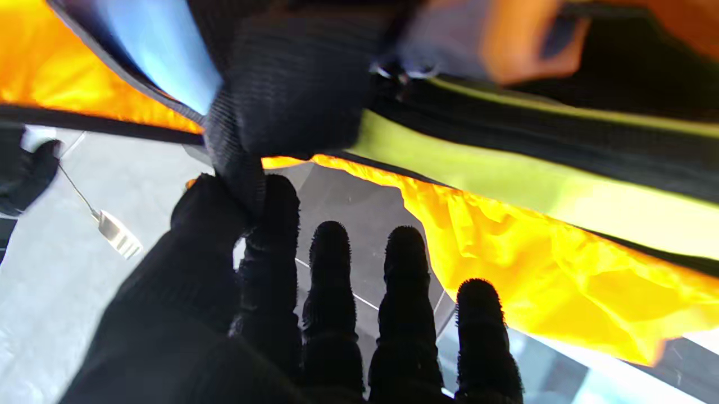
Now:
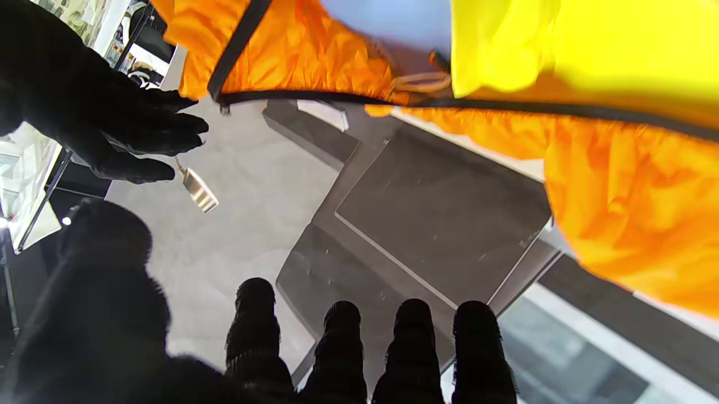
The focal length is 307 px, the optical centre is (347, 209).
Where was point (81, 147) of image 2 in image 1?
out of view
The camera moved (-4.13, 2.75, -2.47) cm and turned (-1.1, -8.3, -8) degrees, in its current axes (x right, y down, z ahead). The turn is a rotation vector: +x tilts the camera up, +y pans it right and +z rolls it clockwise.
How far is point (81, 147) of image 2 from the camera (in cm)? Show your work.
Match in image 1: out of view, so can't triangulate
Depth ~ 23.8 cm
